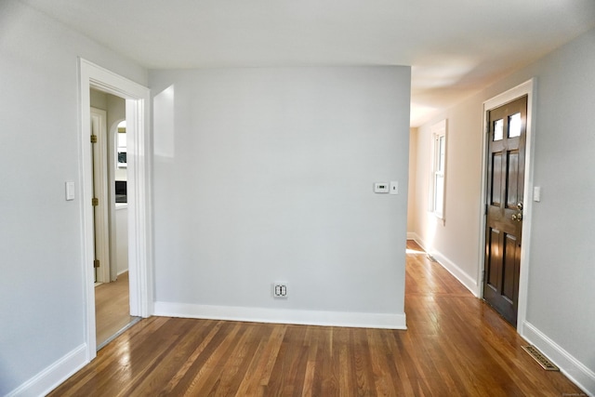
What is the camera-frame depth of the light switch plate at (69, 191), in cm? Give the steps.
Edge pixels: (69, 181), (70, 200)
Physical span across the line of sight ≈ 13.0 cm
Apparent span = √((70 - 69)² + (200 - 181)²) = 19 px
Focal length ≈ 340 px
Depth = focal length × physical span / apparent span = 340 × 13.0 / 19 = 232.6 cm
